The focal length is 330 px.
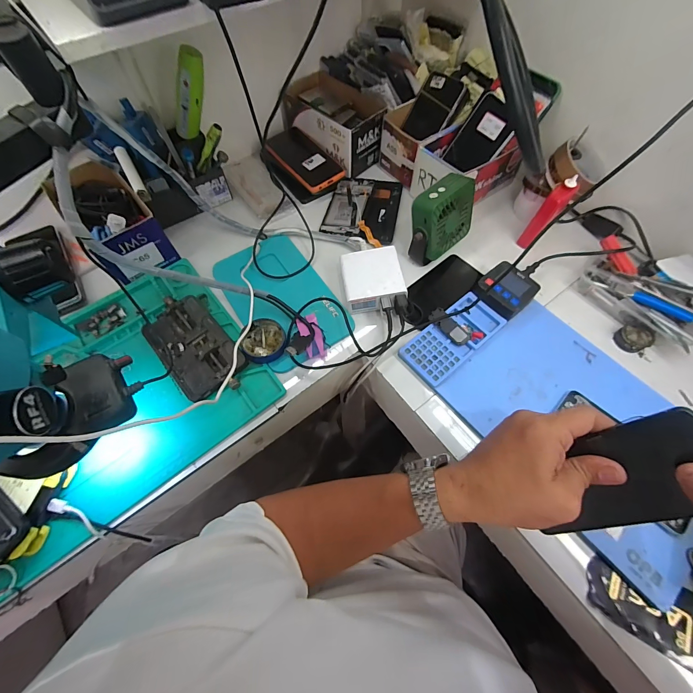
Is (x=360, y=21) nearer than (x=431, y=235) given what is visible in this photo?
No

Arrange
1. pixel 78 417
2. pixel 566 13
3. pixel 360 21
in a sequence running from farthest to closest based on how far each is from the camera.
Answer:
pixel 360 21 > pixel 566 13 > pixel 78 417

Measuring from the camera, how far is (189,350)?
0.446 metres

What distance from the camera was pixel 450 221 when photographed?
48.2cm

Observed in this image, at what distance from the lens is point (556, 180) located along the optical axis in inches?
19.86

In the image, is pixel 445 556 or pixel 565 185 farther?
pixel 445 556

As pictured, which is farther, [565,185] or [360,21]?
[360,21]

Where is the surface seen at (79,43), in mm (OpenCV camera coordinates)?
(-237, -269, 289)

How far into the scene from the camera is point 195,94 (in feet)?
1.569

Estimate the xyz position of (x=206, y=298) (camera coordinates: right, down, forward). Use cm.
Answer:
(-21.4, -7.3, 49.9)

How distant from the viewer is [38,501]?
1.165ft

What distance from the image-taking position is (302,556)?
0.301 meters

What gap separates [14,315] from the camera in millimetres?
281

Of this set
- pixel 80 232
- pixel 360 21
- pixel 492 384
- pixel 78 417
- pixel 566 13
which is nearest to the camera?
pixel 78 417

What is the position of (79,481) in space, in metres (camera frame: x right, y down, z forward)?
(-0.317, 0.161, 0.386)

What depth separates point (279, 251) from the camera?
0.542 metres

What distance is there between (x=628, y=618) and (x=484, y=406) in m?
0.242

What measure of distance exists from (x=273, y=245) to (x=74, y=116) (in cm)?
28.1

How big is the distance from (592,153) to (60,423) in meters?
0.781

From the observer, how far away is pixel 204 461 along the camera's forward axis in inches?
15.71

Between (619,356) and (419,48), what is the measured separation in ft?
1.966

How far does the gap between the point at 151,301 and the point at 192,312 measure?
8.2cm

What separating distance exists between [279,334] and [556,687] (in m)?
0.638
